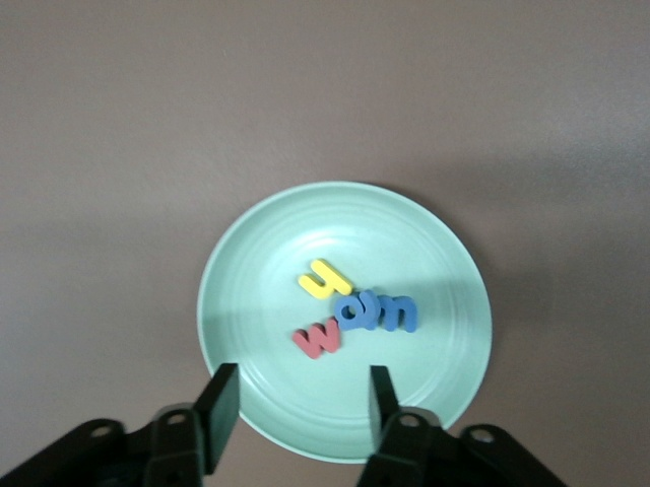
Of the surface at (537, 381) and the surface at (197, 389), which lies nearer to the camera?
the surface at (537, 381)
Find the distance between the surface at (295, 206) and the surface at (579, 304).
~8.1 inches
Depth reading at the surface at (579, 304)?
~10.5 inches
